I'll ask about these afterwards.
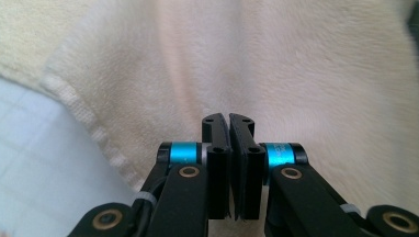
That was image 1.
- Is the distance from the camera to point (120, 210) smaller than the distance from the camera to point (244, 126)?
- yes
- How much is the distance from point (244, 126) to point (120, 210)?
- 5.6 centimetres
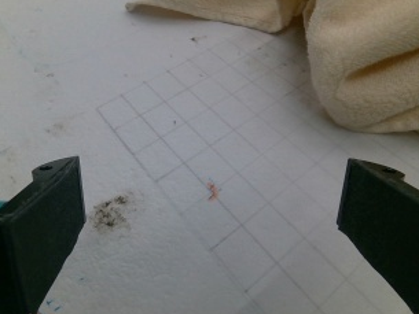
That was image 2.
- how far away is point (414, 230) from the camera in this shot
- 7.5 centimetres
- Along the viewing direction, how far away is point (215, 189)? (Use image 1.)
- 8.2 centimetres
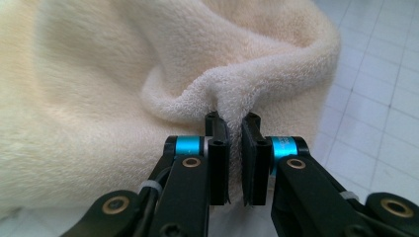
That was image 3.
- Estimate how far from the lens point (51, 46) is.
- 12.7 centimetres
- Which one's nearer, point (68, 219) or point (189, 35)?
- point (68, 219)
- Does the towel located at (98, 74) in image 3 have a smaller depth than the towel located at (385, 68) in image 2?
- yes
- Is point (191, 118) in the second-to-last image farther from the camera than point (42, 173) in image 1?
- yes
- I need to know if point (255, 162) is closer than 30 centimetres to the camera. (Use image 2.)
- yes
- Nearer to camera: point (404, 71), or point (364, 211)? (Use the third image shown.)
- point (364, 211)
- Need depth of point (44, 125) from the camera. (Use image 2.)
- 18.2 centimetres
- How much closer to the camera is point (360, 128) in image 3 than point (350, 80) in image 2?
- 4.4 centimetres
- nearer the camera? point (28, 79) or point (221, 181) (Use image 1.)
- point (221, 181)
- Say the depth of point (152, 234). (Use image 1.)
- 4.9 centimetres
